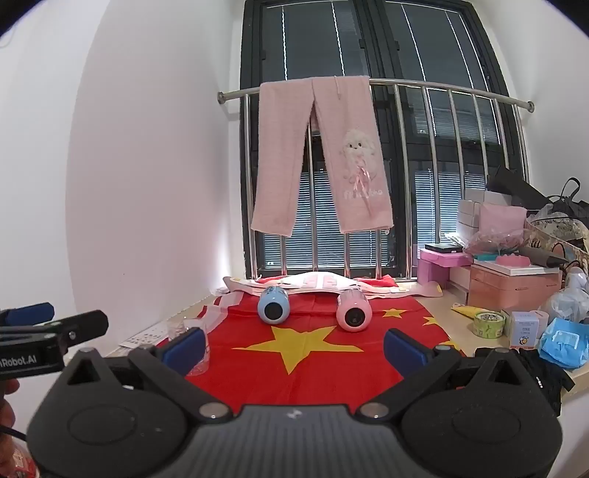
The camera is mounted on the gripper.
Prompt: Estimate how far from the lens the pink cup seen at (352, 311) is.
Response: About 23.0 in.

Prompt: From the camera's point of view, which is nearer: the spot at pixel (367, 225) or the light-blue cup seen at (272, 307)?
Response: The light-blue cup seen at (272, 307).

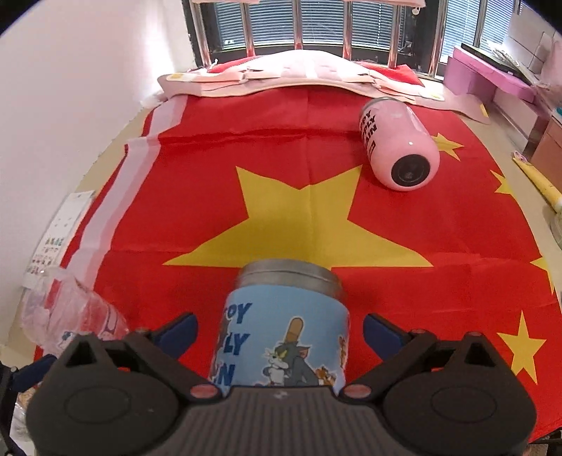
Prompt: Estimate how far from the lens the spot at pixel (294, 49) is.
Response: About 21.4 in.

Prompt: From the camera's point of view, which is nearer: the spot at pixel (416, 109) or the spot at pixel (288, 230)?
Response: The spot at pixel (288, 230).

